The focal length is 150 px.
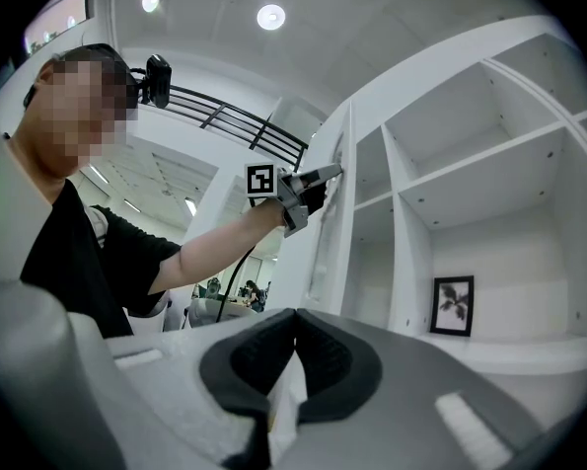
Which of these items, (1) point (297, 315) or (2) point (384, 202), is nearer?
(1) point (297, 315)

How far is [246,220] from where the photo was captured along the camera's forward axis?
11.93 inches

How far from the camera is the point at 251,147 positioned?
83.40 inches

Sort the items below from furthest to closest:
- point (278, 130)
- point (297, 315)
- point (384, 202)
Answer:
1. point (278, 130)
2. point (384, 202)
3. point (297, 315)

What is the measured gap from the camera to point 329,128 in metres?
1.790

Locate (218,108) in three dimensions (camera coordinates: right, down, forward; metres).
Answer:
(-1.253, -2.105, 1.878)

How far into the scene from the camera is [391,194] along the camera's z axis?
311 mm

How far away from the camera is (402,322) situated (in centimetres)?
21.9

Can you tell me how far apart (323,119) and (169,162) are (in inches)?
129.41

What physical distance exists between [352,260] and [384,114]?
3.435ft

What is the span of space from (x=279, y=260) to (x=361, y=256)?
3.574 feet

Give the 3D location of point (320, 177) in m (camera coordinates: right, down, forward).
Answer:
(0.051, -0.112, 0.274)

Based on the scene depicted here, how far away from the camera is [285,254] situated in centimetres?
149.6

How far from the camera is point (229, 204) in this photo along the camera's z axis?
2.632 metres

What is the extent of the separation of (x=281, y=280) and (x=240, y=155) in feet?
5.113

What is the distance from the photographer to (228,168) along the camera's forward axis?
1.593 meters

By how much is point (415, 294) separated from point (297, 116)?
4009 mm

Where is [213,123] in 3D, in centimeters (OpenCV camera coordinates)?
(-122.6, -169.4, 180.8)

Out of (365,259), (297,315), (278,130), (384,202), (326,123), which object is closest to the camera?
(297,315)

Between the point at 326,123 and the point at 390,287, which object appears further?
the point at 326,123

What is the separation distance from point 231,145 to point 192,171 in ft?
3.226

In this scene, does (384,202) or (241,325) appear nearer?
(241,325)

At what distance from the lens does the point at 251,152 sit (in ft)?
5.724
